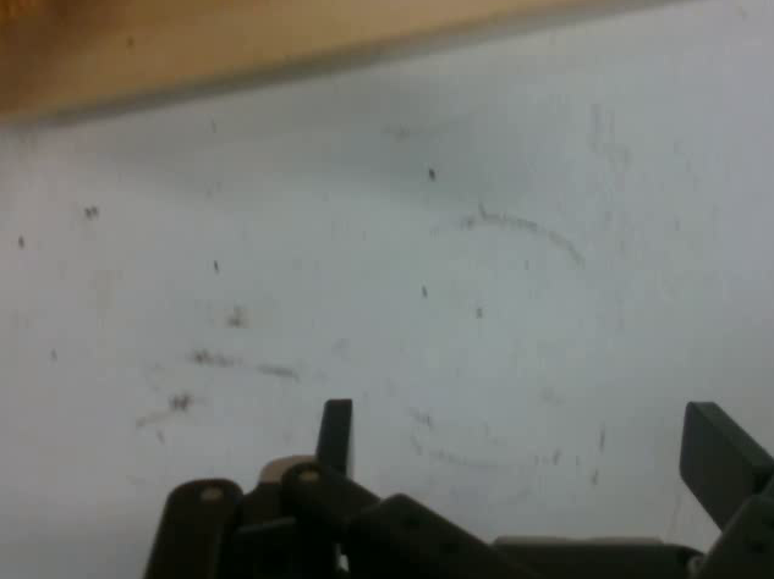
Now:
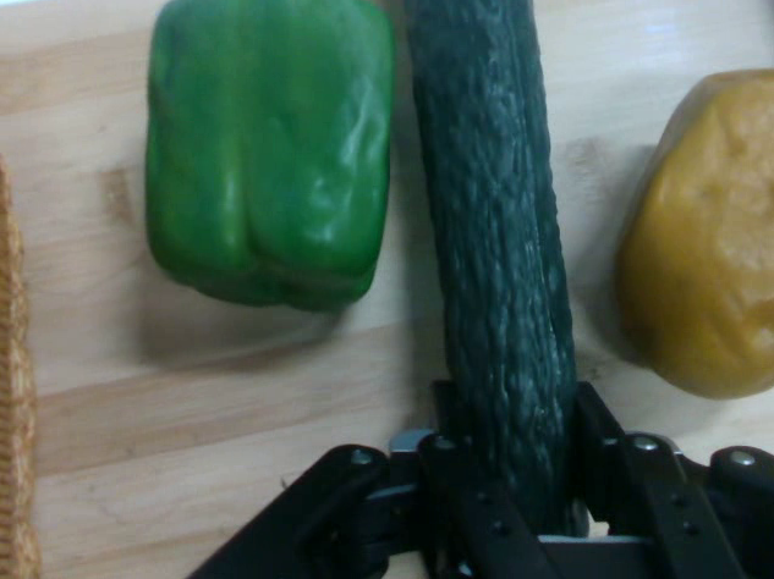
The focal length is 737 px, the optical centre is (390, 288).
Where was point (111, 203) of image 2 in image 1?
out of view
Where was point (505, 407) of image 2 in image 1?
out of view
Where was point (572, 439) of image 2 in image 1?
out of view
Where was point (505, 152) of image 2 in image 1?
out of view
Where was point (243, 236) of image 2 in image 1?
out of view
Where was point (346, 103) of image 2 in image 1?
out of view
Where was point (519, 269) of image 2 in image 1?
out of view
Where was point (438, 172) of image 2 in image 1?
out of view
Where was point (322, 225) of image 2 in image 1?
out of view
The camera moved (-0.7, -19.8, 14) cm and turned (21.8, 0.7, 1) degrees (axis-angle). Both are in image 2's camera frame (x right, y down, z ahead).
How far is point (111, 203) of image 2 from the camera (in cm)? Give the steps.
Same point in image 1: out of view, so can't triangulate
Depth by eye ~ 23.2 cm
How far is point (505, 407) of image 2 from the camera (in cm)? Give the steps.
Same point in image 1: out of view, so can't triangulate
Depth by eye ~ 16.0 cm
